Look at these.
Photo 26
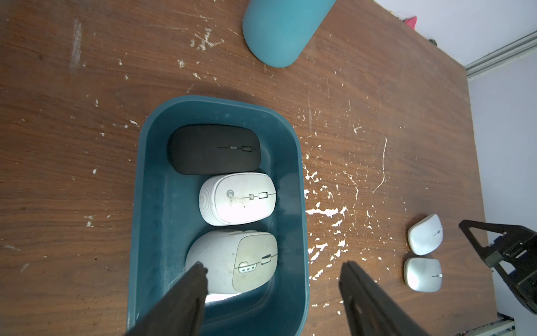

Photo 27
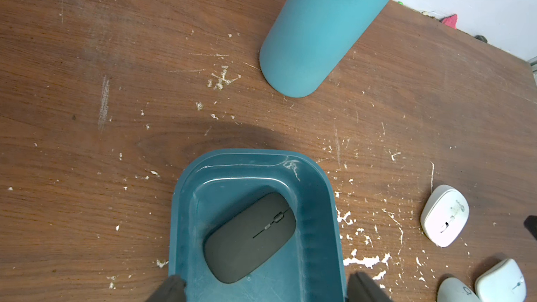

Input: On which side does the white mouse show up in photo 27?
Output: right
